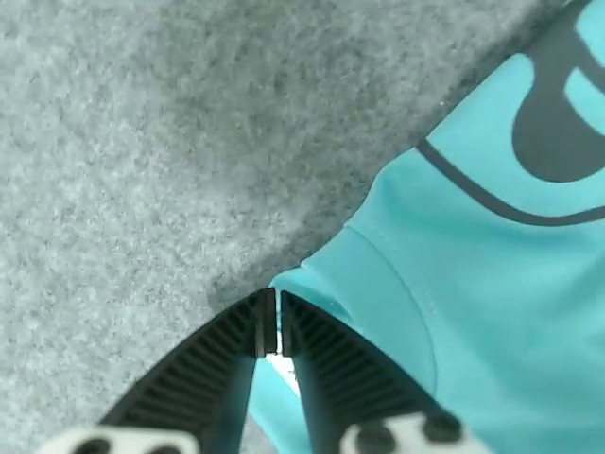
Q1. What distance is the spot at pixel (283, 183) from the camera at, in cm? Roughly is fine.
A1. 16cm

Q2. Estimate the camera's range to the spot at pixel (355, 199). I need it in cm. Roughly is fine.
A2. 16cm

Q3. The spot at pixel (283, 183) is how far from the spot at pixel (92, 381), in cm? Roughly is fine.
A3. 13cm

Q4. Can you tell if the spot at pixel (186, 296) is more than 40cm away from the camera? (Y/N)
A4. N

